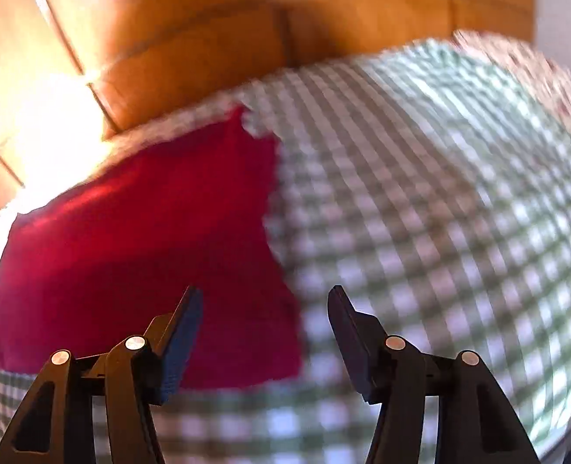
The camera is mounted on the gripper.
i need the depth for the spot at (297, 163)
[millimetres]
It's about 262 mm away.
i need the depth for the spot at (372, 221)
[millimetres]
It's about 203 mm away.
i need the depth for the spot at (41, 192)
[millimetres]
It's about 431 mm away.
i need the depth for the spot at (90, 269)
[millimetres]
It's about 182 mm away.
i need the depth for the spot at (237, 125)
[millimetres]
It's about 260 mm away.
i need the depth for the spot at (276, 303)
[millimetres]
It's about 168 mm away.
